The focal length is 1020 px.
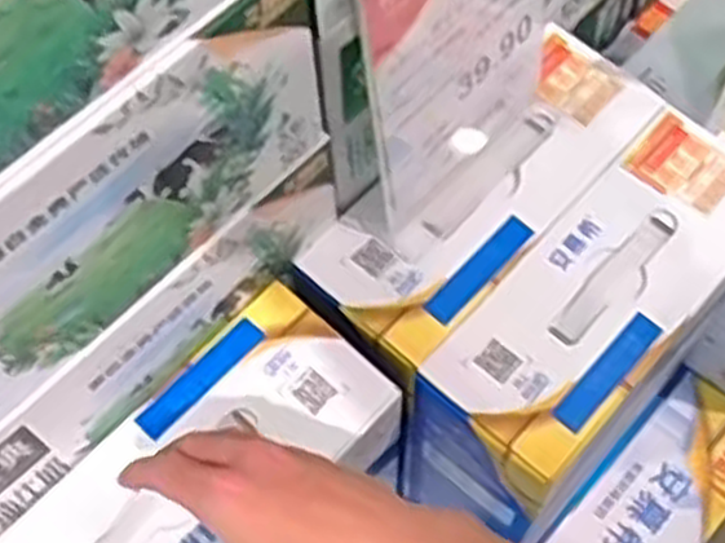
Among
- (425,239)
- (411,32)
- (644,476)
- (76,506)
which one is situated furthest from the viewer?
(644,476)

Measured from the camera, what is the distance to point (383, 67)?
51.8 centimetres

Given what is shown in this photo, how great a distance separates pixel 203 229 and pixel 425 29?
155mm

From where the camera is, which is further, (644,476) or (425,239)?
(644,476)

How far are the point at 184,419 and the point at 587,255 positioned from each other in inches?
10.65

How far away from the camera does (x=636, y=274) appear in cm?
63.8

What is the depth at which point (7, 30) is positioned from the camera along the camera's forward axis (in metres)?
0.352

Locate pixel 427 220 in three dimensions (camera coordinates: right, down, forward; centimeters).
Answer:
(4.1, -3.3, 65.0)

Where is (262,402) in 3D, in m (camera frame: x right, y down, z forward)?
(-0.059, 0.078, 0.604)

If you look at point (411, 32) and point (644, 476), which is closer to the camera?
point (411, 32)

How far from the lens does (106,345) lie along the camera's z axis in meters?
0.535

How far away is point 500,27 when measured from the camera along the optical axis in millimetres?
595

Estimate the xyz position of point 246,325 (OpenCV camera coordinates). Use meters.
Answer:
(-0.070, 0.032, 0.620)

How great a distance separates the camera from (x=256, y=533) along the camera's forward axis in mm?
413

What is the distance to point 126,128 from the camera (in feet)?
1.385

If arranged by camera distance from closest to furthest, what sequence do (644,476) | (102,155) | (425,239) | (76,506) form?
(102,155), (76,506), (425,239), (644,476)

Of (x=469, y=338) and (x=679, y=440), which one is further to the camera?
(x=679, y=440)

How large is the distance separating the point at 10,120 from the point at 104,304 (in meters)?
0.143

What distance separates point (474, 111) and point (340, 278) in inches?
5.24

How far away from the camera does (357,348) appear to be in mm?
628

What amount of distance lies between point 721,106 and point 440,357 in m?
0.300

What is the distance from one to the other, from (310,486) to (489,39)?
0.970 feet

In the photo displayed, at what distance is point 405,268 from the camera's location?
64.3 centimetres
